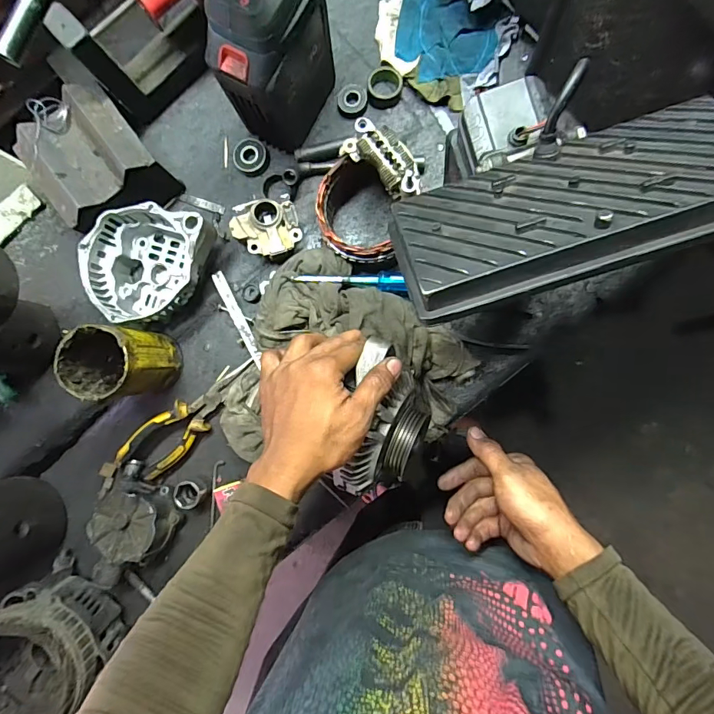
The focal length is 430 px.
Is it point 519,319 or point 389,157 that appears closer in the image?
point 389,157

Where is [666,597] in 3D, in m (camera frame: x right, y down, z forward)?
(0.890, 0.691, 1.231)

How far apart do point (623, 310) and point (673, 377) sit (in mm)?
235

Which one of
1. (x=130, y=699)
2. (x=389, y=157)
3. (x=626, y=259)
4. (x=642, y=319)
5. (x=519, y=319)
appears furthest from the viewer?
(x=642, y=319)

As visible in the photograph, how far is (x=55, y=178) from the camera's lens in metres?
0.451

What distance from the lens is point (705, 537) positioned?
4.042ft

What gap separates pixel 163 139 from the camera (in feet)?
1.773

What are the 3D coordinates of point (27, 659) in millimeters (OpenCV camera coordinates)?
(-379, 348, 493)

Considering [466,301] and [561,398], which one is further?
[561,398]

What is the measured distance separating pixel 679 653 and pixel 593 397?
1111 mm

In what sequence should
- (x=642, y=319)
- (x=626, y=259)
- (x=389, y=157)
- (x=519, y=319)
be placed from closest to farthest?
(x=626, y=259) < (x=389, y=157) < (x=519, y=319) < (x=642, y=319)

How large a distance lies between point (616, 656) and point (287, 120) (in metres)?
0.567

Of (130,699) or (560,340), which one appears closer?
(130,699)

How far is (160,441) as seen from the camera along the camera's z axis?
54.2 centimetres

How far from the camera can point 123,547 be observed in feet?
1.583

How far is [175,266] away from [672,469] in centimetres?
142.3

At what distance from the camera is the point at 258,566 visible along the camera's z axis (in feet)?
1.028

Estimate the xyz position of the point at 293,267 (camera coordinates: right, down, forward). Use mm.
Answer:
(-71, -100, 480)

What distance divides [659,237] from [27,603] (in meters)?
0.654

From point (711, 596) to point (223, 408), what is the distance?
4.860ft

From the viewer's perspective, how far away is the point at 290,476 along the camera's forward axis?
330 mm

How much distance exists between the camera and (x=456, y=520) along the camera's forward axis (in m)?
0.431

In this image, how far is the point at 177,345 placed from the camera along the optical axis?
531 mm
